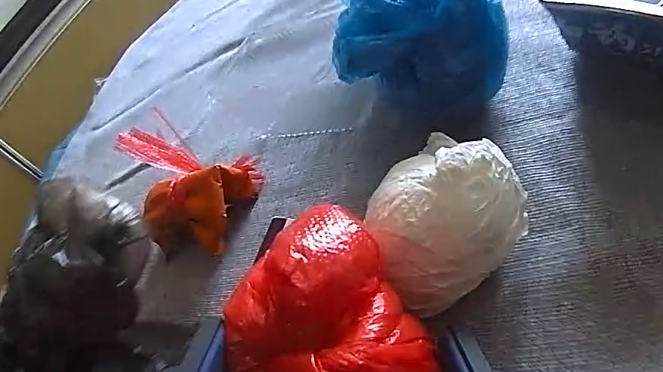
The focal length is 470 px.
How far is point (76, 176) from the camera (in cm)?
41.1
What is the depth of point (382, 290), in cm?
11.4
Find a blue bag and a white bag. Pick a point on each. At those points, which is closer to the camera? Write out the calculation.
Blue bag: at (421, 29), depth ~ 14.6 cm
White bag: at (448, 225), depth ~ 11.6 cm
Comparison: 11.6 < 14.6
Answer: white bag
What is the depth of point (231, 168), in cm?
22.5
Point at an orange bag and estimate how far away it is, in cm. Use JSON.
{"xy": [202, 203], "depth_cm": 21.8}
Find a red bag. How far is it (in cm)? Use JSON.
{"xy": [334, 354], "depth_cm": 9.9}
